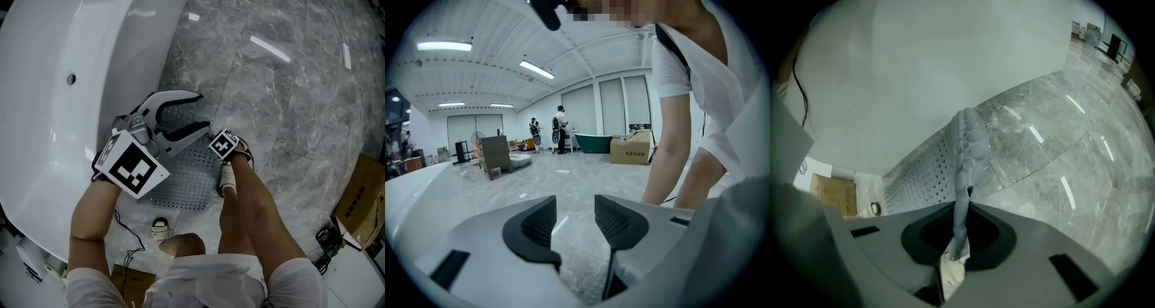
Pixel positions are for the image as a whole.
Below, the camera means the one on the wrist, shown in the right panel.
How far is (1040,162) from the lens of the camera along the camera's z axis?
0.23 metres

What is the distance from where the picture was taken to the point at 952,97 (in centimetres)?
29.1

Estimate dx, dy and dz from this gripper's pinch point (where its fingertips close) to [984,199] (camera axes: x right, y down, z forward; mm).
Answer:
(73, 81, 151)

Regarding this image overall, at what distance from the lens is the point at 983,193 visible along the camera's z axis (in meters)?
0.26

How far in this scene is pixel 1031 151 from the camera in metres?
0.24

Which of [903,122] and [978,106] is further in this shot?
[978,106]

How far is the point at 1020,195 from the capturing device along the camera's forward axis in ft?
0.73

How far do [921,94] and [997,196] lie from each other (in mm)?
390

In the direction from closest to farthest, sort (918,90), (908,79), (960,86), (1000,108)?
1. (908,79)
2. (918,90)
3. (960,86)
4. (1000,108)

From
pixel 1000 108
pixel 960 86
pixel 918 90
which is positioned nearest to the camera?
pixel 918 90

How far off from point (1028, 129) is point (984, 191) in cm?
25.6

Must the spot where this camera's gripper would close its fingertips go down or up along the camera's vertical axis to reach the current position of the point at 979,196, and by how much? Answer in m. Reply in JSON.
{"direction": "down", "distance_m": 0.075}

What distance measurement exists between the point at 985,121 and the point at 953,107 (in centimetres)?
13.6

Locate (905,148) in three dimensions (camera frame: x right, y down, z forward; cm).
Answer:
(-28.5, -3.7, 40.3)

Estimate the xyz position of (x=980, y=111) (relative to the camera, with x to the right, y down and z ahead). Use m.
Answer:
(0.075, -0.186, 0.350)

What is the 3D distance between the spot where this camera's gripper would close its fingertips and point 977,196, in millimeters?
186

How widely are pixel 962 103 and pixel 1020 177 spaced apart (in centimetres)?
33.4

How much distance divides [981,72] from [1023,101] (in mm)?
204

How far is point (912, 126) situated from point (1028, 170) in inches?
17.18

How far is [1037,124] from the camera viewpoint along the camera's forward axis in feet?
0.84

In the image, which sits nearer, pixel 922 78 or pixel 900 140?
pixel 922 78

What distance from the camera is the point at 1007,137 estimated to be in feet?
0.93

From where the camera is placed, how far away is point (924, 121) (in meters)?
0.33

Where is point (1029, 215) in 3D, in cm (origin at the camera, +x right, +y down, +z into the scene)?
(19.2, 17.1, 19.7)

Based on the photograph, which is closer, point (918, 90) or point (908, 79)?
point (908, 79)

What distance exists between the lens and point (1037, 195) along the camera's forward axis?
204mm

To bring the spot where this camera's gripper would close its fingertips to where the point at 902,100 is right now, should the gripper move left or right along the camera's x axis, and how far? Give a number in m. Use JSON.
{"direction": "left", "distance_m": 0.179}
